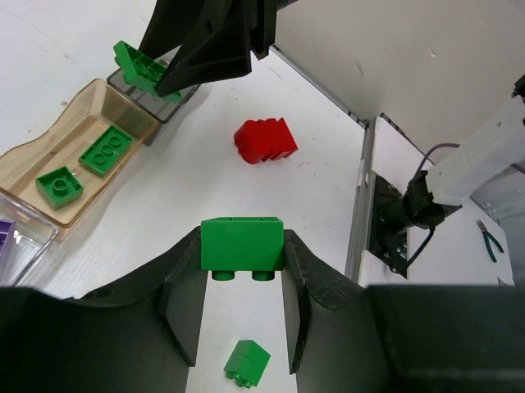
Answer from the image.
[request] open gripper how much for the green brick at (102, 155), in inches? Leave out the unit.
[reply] 1.3
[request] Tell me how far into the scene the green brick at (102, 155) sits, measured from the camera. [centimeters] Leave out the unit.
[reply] 37.3
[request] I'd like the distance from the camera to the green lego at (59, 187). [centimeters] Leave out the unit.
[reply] 33.8
